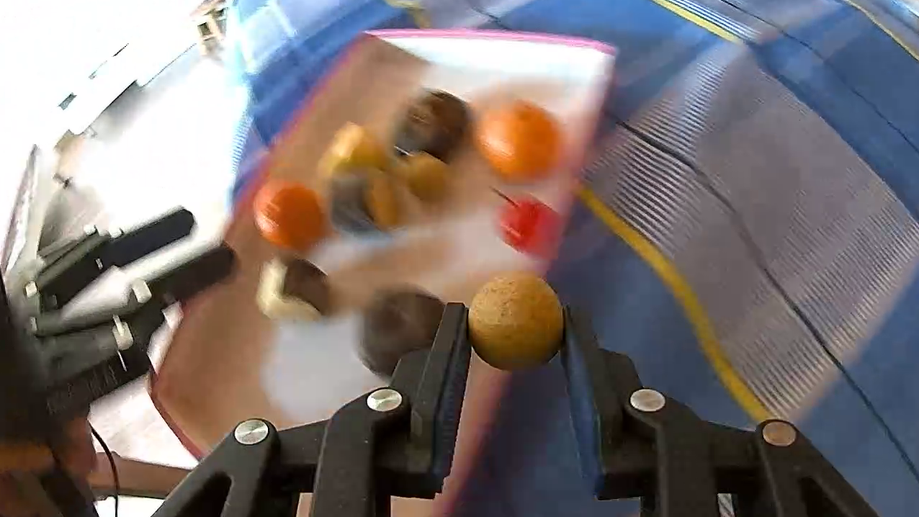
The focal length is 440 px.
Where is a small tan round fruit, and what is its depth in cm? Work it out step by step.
Location: (513, 313)
Endpoints: (515, 272), (515, 369)
Span in pixels = 369 - 272 = 97 px
Actual span ≈ 2.5 cm
Distance = focal length * actual span / span in pixels = 440 * 2.5 / 97 = 11.3 cm
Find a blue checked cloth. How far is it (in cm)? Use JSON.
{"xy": [817, 229], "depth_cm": 19.2}
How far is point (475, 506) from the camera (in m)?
0.148
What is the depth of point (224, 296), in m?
0.229
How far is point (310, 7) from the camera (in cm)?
43.8
